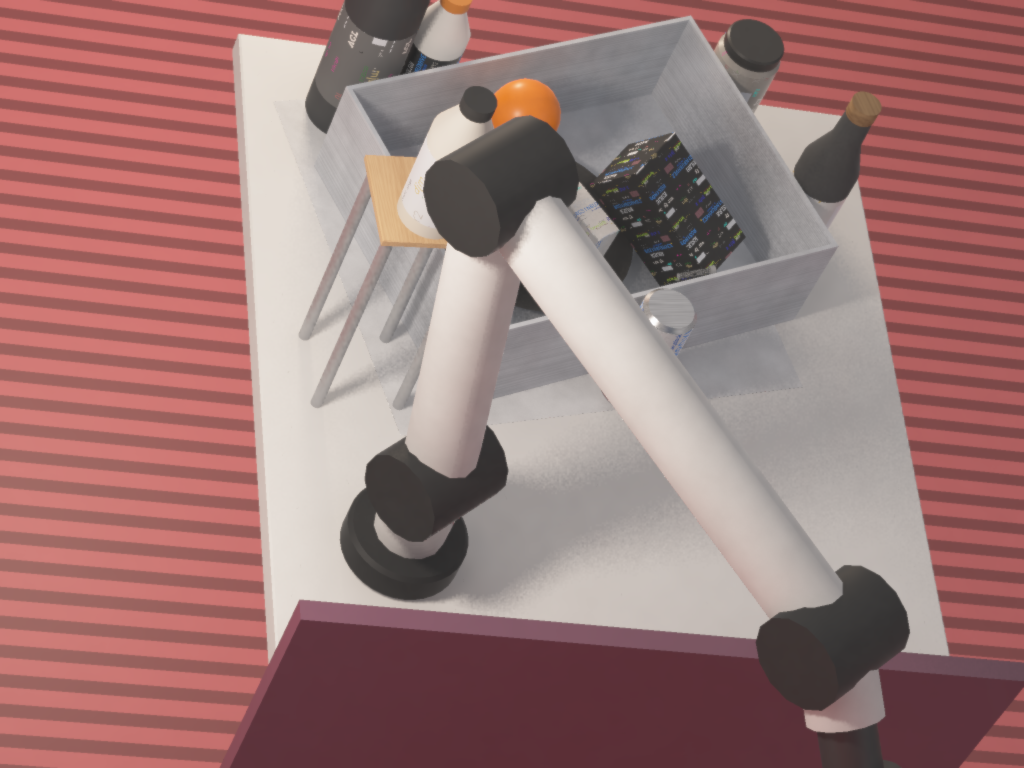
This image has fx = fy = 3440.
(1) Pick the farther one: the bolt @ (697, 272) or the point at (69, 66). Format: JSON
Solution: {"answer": "point at (69, 66)"}
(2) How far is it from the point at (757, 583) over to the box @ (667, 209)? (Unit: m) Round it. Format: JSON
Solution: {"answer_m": 0.6}
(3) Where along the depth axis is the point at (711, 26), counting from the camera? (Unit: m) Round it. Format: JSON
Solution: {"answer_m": 4.8}
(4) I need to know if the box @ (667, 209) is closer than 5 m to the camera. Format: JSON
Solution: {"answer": true}
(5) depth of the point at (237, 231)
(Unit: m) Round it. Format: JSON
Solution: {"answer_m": 4.3}
